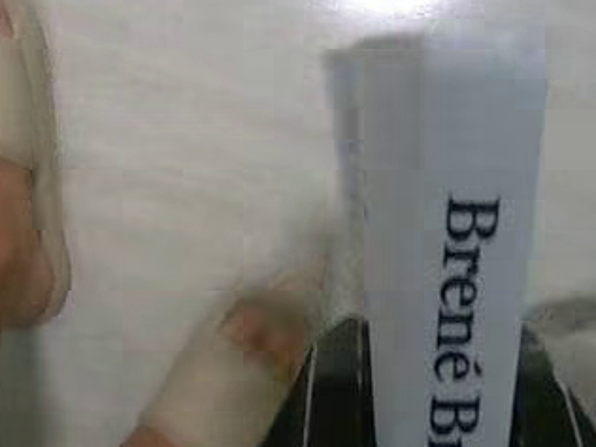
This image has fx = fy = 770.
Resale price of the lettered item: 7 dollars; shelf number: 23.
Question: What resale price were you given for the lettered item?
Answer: 7 dollars

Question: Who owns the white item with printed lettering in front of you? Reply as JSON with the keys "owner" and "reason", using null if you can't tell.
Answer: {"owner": null, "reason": "The photo can't show who owns it."}

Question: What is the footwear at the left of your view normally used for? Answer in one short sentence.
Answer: It is worn to protect the feet when walking.

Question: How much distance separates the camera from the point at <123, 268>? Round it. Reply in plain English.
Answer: 0.61 metres from the camera.

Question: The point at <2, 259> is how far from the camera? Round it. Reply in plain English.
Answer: 0.51 metres or so.

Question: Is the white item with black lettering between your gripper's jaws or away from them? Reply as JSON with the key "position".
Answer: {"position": "between the jaws"}

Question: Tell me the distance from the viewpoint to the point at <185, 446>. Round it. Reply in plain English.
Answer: I'd say 0.54 metres.

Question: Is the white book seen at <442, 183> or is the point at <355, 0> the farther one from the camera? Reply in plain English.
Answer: I think the point at <355, 0>.

